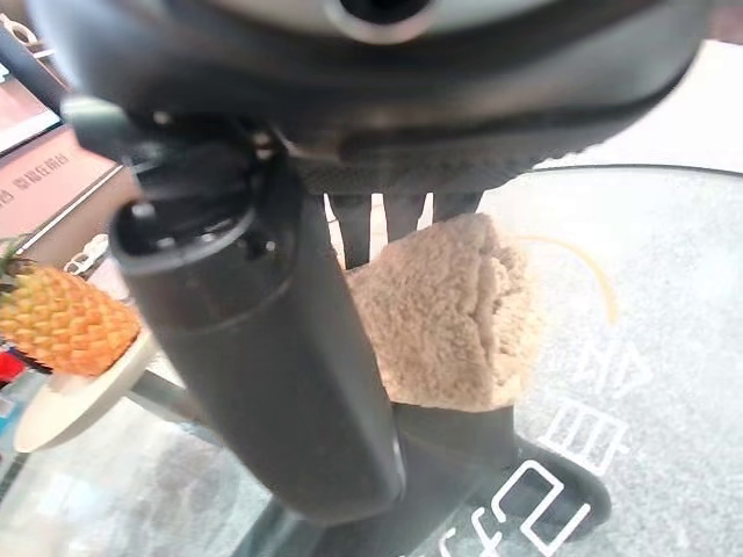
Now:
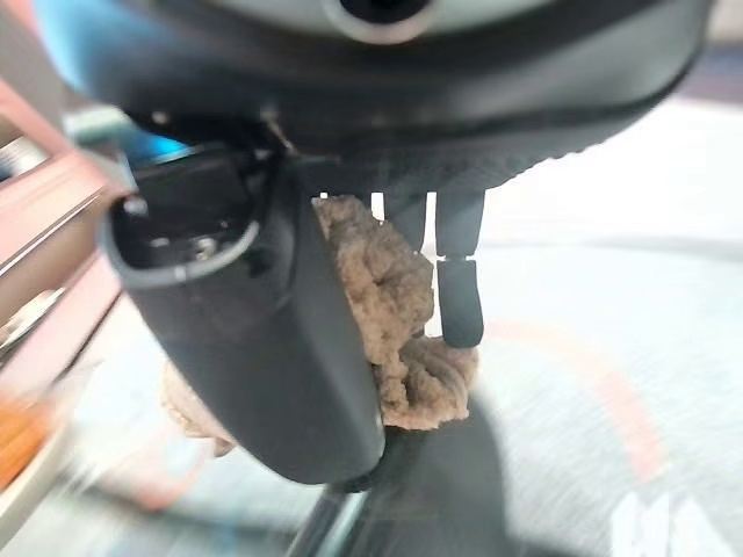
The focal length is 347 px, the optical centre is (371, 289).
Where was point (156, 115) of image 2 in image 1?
on the gripper
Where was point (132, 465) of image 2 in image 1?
hidden
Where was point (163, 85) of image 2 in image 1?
on the gripper
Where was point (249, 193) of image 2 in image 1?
on the gripper
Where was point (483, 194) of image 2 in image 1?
on the gripper
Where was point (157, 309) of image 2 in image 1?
on the gripper
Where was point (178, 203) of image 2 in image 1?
on the gripper
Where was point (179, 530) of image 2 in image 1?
hidden
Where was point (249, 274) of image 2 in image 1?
on the gripper
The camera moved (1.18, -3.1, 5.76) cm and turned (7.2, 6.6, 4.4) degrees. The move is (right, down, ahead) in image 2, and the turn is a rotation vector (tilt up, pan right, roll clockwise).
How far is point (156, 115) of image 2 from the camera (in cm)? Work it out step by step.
Match in image 1: it moves with the camera, so can't triangulate
Depth ≈ 4.8 cm
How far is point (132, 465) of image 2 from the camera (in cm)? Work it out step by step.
Match in image 1: hidden, so can't triangulate
Depth ≈ 24.5 cm
